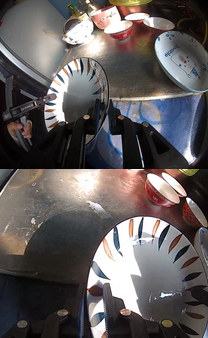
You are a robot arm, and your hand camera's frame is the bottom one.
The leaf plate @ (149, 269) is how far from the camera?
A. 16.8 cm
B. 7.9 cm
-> A
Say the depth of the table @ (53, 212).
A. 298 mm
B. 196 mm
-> B
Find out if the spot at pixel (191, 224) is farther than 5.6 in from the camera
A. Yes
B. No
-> A
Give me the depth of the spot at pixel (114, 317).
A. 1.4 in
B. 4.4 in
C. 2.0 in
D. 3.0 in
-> D
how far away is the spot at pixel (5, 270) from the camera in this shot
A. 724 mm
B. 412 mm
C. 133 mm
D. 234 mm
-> C
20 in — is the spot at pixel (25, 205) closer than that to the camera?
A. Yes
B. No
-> A
